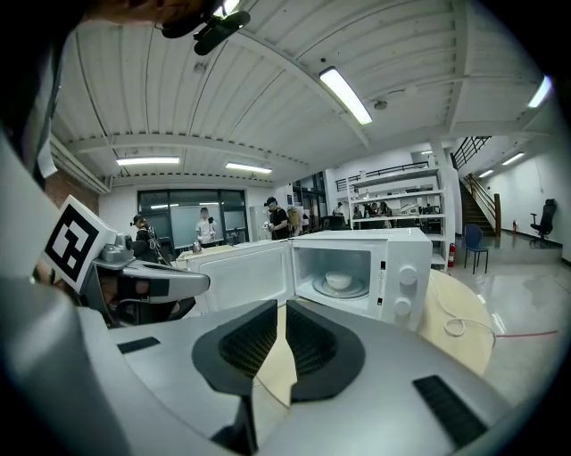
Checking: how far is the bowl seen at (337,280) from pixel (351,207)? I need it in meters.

The 3D distance between the bowl seen at (337,280) and pixel (351,207) comes to 2.86 m.

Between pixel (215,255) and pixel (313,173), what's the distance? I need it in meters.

Going straight from pixel (215,255) to pixel (313,173) covers 4.37 m.

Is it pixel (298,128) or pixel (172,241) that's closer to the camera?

Between pixel (298,128) and pixel (172,241), the one more in the foreground is pixel (298,128).

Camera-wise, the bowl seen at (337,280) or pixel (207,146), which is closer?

Measured from the camera, the closer of the bowl seen at (337,280) and pixel (207,146) is the bowl seen at (337,280).

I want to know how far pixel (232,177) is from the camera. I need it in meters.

Along the camera's viewing axis, pixel (232,177) is 4.29 m out.

